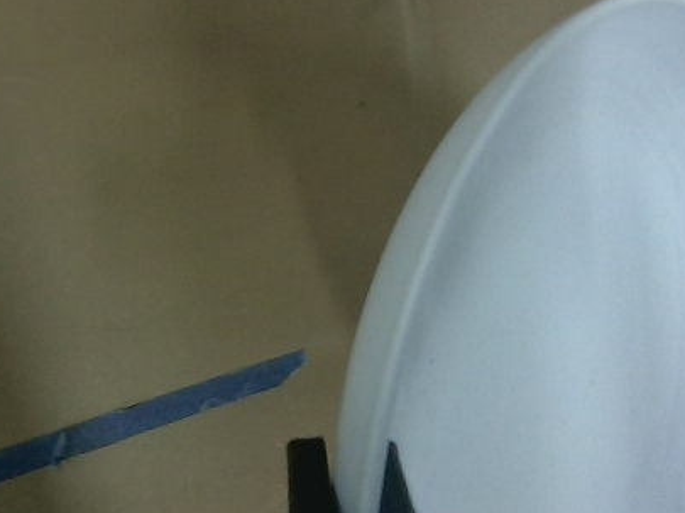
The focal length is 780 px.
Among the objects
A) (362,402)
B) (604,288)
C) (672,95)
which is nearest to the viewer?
(362,402)

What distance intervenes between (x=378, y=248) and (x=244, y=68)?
73mm

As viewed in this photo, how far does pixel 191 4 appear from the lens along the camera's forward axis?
218mm

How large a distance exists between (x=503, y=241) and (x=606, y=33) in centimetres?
5.2

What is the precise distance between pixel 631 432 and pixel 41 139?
19.0 cm

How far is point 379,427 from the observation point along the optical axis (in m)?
0.14

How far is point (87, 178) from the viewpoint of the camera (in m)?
0.22

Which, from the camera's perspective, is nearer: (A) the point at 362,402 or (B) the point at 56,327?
(A) the point at 362,402

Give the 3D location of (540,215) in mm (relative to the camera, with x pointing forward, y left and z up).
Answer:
(194, -48, 10)

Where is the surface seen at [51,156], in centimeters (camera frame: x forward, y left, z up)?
(21.3, 8.2, 2.8)

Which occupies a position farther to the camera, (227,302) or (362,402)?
(227,302)

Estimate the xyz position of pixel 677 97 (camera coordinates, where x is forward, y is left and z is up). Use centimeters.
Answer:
(19.8, -8.2, 3.9)

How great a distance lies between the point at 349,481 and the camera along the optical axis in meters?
0.14

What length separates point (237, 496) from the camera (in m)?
0.26

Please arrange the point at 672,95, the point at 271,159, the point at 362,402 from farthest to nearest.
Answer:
the point at 271,159 → the point at 672,95 → the point at 362,402

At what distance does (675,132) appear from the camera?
0.673ft

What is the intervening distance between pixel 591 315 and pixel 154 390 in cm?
12.9

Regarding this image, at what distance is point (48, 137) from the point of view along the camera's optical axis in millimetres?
211

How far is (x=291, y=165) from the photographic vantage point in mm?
241

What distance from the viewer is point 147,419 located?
242mm

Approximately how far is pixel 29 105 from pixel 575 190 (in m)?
0.15

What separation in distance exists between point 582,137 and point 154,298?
0.423 ft

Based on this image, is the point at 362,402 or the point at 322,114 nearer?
the point at 362,402
